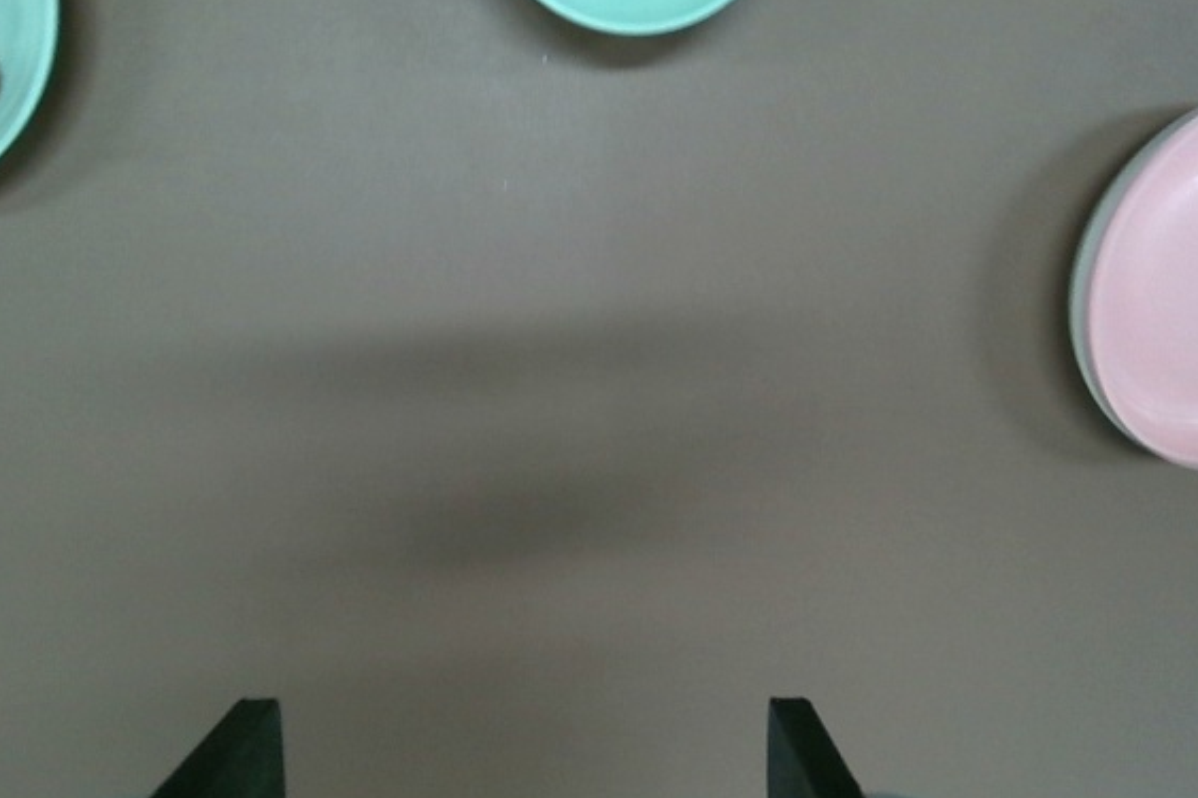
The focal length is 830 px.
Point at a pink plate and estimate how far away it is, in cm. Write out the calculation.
Location: (1177, 292)
Opposite edges: (1160, 133), (1160, 456)
Size in the image = 456 - 133 = 323 px
True size ≈ 17.2 cm
Distance from the camera = focal length × true size / size in the image = 830 × 17.2 / 323 = 44.2 cm
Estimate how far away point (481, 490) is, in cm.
43.7
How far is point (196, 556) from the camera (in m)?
0.43
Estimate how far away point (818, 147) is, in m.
0.41
